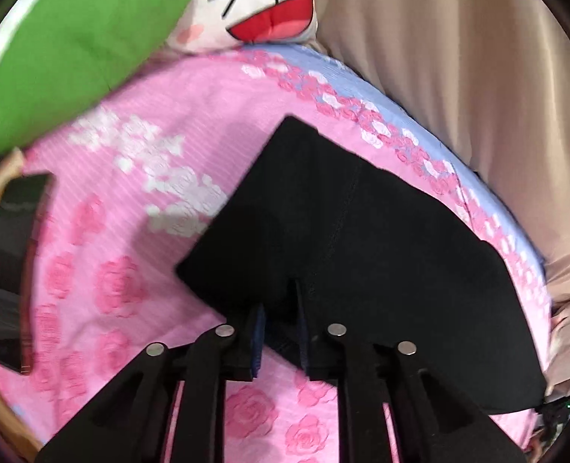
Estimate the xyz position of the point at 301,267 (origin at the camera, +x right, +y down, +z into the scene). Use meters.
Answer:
(0.011, 0.023, 0.147)

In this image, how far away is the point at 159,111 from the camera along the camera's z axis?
0.182m

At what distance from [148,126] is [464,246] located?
1.183 feet

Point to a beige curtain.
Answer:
(468, 77)

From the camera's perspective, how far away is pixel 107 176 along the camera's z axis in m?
0.137

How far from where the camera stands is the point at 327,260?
15.6 cm

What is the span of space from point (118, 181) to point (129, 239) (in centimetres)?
5.0

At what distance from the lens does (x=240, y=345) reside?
0.074 meters

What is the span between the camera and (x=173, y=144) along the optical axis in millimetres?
169

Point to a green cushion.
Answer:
(74, 50)

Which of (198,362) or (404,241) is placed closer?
(198,362)

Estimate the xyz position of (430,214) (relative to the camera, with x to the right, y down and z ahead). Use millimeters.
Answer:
(158, -18, 217)

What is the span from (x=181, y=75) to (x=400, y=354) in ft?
1.083

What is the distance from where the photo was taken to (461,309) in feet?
0.598

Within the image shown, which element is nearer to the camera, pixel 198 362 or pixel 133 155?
pixel 198 362

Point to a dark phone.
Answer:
(17, 267)

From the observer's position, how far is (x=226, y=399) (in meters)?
0.104

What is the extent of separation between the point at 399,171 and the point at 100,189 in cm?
31.8

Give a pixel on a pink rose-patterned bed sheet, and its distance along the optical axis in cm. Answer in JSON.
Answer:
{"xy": [122, 215], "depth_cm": 13.0}

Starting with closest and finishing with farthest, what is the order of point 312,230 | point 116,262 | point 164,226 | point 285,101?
point 116,262 → point 164,226 → point 312,230 → point 285,101

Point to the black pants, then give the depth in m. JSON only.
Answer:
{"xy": [355, 253], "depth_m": 0.168}

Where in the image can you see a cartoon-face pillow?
(257, 12)

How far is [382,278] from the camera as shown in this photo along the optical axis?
0.549 ft
